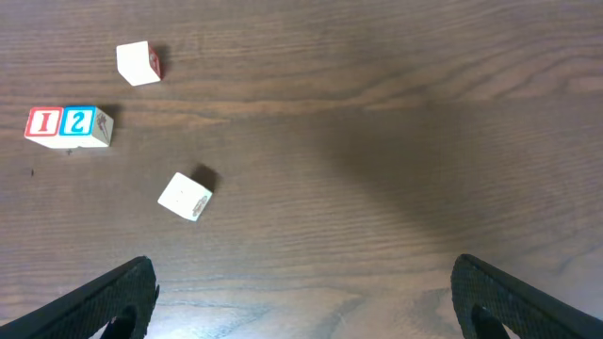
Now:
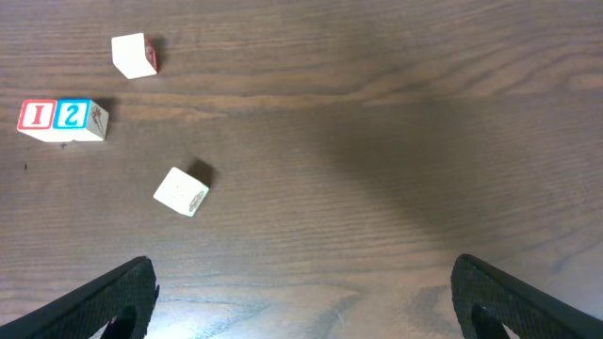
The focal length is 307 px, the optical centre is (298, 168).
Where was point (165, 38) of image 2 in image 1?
[168, 45]
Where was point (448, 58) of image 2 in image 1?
[448, 63]
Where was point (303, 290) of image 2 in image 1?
[306, 293]
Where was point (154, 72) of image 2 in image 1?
[157, 79]
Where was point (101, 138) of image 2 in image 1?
[106, 145]
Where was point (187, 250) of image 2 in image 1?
[190, 254]
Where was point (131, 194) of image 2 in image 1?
[135, 199]
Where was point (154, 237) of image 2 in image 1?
[158, 242]
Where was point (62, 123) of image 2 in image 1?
[68, 130]
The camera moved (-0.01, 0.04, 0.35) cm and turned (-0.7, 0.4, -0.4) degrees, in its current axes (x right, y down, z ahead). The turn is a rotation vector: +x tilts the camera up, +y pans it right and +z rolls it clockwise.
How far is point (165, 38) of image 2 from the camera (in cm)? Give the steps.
Same point in image 1: (168, 45)
Lens distortion: small
With the camera's turn undone = (168, 45) rotated by (0.7, -0.4, 0.4) degrees = (166, 39)
Disparity in x = 166 - 165 = 1 px, too small to triangulate
Depth: about 33.0 cm
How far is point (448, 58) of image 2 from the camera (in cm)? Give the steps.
Same point in image 1: (448, 63)
Lens distortion: small
With the camera's turn undone = (448, 63) rotated by (0.7, -0.4, 0.4) degrees = (447, 60)
Disparity in y = 60 - 58 = 2 px, too small to triangulate
Depth: about 33.0 cm
